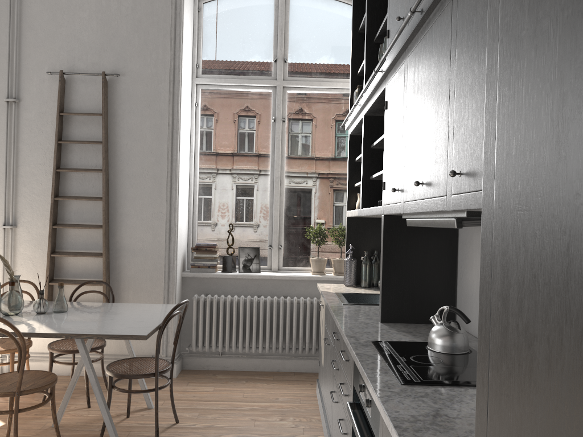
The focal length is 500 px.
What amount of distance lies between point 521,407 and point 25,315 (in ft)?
11.6

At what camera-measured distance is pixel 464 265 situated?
8.57 feet

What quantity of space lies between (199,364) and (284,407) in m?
1.25

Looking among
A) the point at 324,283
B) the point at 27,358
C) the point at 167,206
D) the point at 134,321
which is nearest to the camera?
the point at 134,321

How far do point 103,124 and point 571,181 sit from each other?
14.9 ft

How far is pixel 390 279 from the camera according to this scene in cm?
271

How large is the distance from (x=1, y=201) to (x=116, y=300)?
1.39 meters

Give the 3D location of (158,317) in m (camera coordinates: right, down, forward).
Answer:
(-0.93, 0.66, 3.53)

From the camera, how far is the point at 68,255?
4.55 m

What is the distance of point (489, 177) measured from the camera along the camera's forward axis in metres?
0.82

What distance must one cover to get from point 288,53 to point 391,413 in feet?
14.5

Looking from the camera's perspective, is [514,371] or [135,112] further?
[135,112]

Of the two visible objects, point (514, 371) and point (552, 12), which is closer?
point (552, 12)

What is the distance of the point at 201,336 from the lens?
4.77m

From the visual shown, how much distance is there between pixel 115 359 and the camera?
15.2 feet

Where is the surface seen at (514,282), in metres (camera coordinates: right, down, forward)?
(0.32, 0.08, 0.72)

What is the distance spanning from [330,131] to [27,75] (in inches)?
115

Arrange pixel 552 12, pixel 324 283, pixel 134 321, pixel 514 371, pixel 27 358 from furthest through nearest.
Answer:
pixel 324 283
pixel 27 358
pixel 134 321
pixel 514 371
pixel 552 12

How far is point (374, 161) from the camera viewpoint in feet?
11.5

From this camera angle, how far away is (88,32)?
15.3 ft

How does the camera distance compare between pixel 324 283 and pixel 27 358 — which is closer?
pixel 27 358

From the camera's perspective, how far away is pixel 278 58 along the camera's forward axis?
5.14 m

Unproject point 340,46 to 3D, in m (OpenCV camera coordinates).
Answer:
(0.50, -1.82, 5.19)
